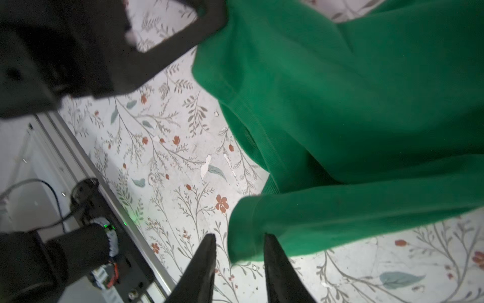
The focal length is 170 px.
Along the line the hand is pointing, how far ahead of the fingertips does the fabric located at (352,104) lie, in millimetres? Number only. 60
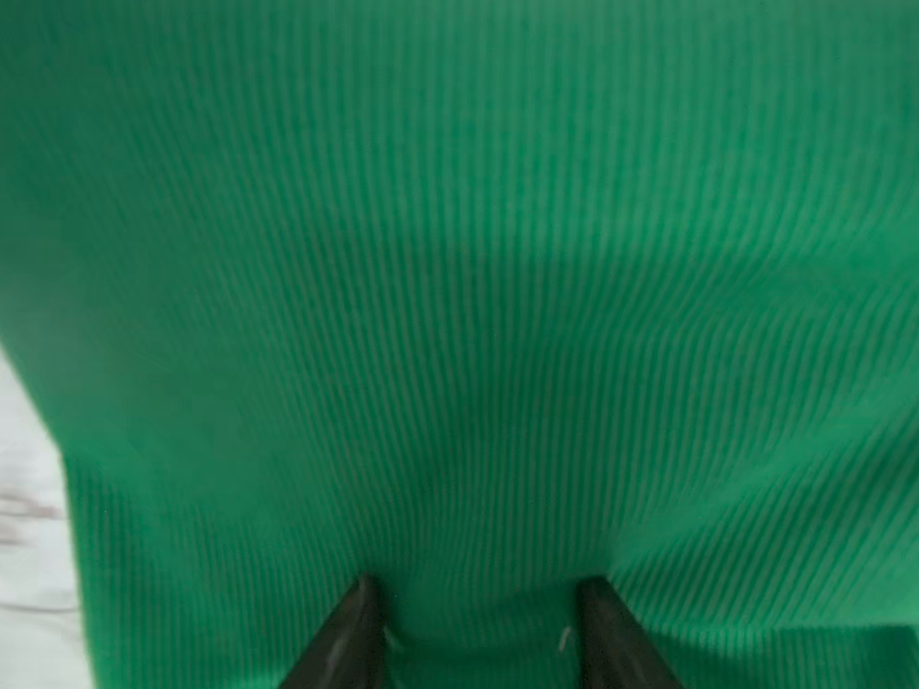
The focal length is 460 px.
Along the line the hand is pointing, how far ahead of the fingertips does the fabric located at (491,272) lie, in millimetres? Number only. 8
